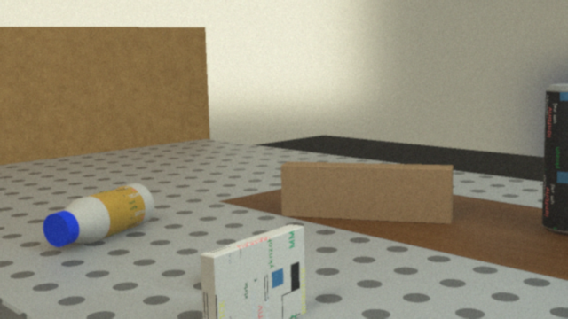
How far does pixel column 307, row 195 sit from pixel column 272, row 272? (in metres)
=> approx. 0.296 meters
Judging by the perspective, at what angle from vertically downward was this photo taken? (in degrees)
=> approx. 81 degrees
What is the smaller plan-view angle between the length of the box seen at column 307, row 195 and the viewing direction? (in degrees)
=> approx. 72 degrees
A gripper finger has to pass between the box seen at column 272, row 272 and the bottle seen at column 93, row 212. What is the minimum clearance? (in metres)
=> approx. 0.239 meters
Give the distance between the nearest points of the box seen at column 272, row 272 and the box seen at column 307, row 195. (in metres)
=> approx. 0.256 meters
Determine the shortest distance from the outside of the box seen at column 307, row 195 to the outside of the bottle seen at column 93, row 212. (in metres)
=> approx. 0.130 meters
